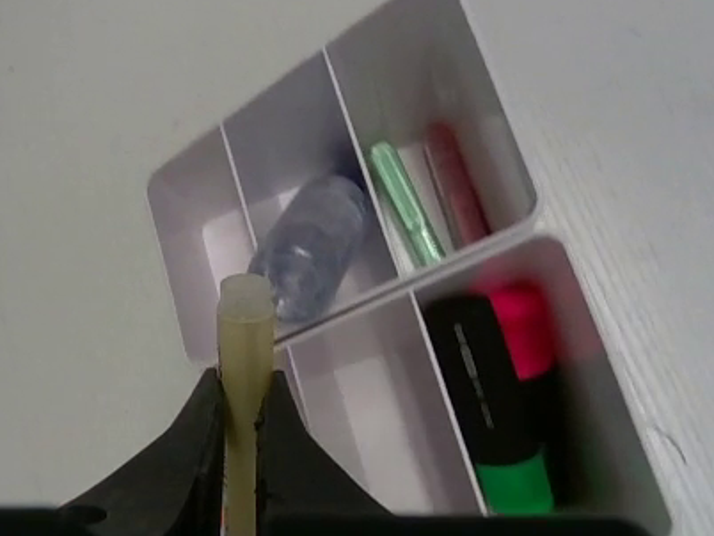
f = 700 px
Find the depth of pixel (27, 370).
37.4 centimeters

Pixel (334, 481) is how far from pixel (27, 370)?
34.0 centimeters

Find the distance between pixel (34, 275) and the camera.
38.6 centimeters

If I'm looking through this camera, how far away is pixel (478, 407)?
26.3 centimeters

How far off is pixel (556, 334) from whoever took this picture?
26.0 centimeters

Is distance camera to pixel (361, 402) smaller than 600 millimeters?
yes

